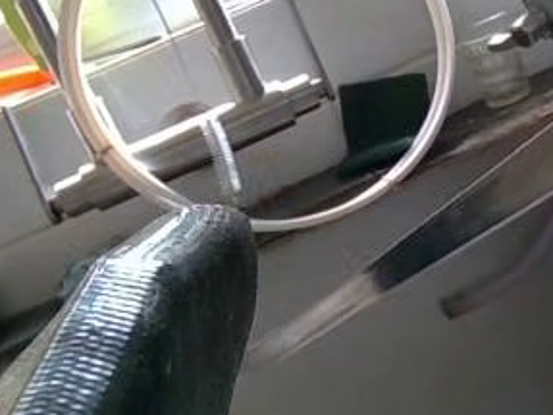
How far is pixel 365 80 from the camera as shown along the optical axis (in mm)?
537

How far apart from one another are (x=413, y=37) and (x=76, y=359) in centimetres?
49.3

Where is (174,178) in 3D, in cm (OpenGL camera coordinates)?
(-6.2, 1.8, -50.3)

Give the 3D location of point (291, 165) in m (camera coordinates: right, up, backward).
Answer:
(0.012, 0.029, -0.537)

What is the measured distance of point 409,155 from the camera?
1.590 feet

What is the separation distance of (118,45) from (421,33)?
0.685ft

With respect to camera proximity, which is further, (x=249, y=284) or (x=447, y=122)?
(x=447, y=122)

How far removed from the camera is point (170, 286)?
75 millimetres

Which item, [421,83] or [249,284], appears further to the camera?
[421,83]

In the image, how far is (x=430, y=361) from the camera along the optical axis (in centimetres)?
52.6

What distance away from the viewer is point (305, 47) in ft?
1.66

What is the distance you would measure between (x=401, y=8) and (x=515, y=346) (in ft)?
0.82

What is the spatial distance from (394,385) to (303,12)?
262 mm

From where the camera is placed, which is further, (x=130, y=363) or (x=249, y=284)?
(x=249, y=284)

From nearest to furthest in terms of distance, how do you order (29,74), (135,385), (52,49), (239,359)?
(135,385) → (239,359) → (52,49) → (29,74)

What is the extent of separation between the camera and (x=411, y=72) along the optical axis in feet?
1.75

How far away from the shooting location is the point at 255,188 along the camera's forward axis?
1.755 ft

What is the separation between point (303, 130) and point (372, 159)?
0.177 ft

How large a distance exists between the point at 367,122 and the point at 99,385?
48.3 centimetres

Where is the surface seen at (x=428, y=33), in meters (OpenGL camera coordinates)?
(0.107, 0.121, -0.526)

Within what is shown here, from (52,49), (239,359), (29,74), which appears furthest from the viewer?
(29,74)

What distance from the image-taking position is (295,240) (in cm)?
50.1

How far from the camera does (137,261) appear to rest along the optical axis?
7.8cm
